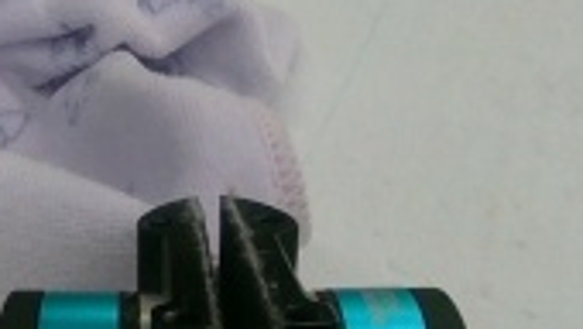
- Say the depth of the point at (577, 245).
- Relative to the camera, the point at (577, 245) sits at a depth of 22.4 cm.
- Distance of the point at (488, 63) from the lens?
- The depth of the point at (488, 63) is 28.0 cm.
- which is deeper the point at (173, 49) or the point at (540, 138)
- When the point at (173, 49) and the point at (540, 138) are compared by camera distance, the farther is the point at (540, 138).
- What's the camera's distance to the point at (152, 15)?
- The point at (152, 15) appears at a camera distance of 21.0 cm.
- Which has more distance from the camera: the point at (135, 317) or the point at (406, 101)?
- Ranking the point at (406, 101) and the point at (135, 317) by depth, the farther comes out as the point at (406, 101).
